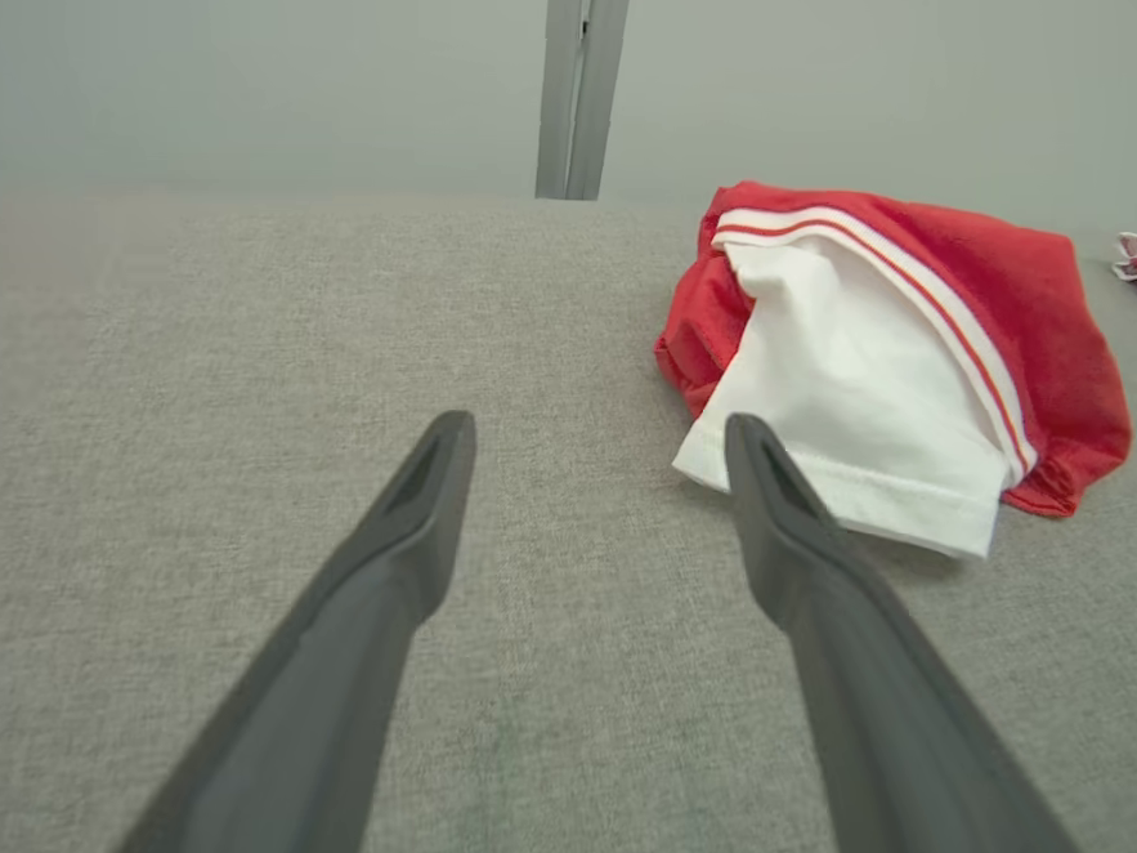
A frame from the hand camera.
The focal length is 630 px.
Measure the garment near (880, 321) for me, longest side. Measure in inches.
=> Around 6.8 inches
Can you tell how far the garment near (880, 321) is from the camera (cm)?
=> Around 21.5 centimetres
